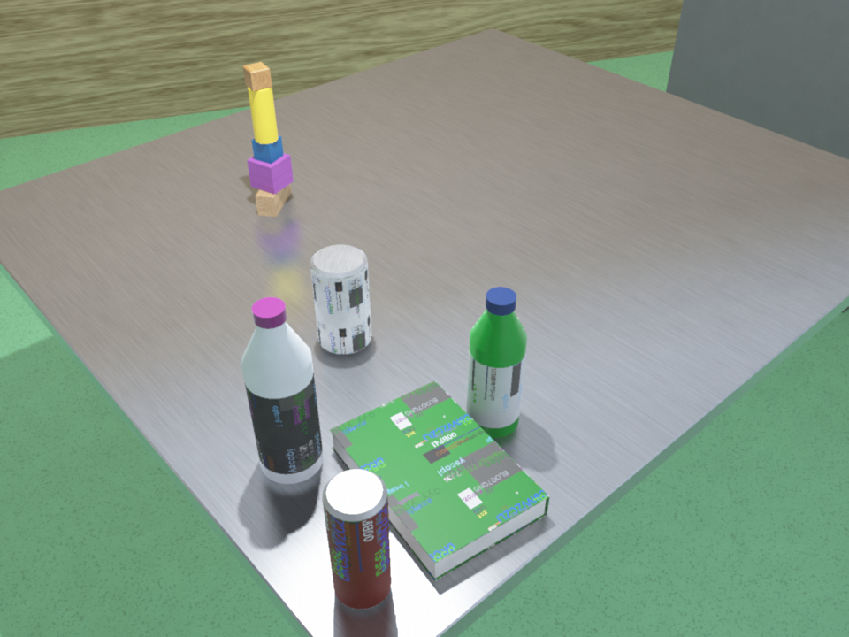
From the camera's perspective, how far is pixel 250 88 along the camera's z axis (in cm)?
113.5

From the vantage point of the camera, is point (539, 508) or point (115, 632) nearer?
point (539, 508)

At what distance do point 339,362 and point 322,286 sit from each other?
0.105m

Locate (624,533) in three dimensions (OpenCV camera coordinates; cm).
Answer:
(37.3, 40.0, 152.1)

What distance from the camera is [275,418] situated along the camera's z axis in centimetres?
77.7

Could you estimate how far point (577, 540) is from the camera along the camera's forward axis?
1509mm

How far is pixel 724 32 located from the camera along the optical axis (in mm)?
1953

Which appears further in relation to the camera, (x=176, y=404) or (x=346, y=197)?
(x=346, y=197)

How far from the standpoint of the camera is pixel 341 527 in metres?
0.651

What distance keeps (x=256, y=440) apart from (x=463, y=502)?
216 mm

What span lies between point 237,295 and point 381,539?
0.510m

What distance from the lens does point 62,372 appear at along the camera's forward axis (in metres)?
1.869

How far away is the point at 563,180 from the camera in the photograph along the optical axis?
1324mm

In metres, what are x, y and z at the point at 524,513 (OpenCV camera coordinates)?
(0.096, 0.187, 0.783)

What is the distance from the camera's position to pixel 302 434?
0.802m

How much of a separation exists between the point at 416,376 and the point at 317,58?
7.419 ft

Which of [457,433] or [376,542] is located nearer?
[376,542]

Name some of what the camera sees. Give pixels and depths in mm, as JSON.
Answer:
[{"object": "bottle", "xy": [496, 364], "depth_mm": 820}]
